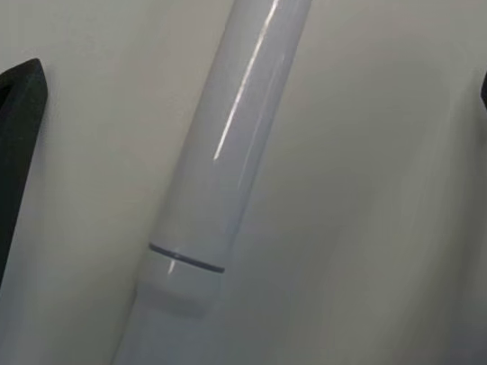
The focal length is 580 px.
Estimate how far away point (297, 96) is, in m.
0.135
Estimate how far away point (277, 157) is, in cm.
13.2
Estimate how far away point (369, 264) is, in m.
0.128
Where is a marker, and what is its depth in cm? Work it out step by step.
Position in the image: (197, 226)
Edge pixels: (205, 82), (277, 104)
Span in the image = √((277 − 205)² + (104 − 82)²) = 75 px
Actual span ≈ 1.7 cm
Distance = focal length × actual span ÷ span in the image = 580 × 1.7 ÷ 75 = 13.1 cm
